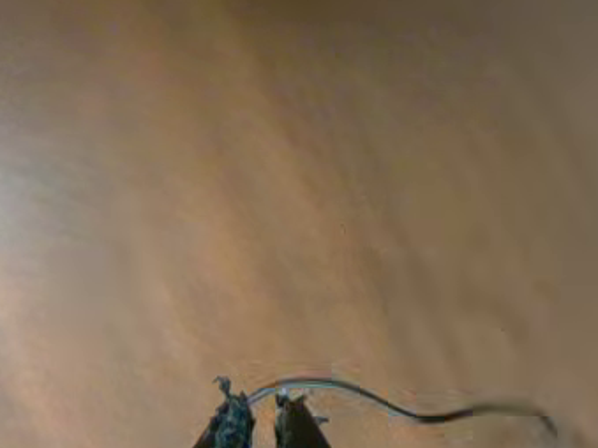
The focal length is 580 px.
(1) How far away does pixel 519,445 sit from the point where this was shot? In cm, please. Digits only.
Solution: 32
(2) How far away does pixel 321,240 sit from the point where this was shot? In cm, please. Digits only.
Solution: 32
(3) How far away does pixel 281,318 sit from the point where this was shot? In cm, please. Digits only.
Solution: 31
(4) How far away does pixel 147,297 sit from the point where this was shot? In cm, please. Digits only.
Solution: 30
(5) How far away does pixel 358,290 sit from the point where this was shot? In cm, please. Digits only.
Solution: 32
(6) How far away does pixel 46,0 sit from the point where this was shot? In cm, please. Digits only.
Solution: 32
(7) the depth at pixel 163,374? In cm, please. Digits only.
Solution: 29
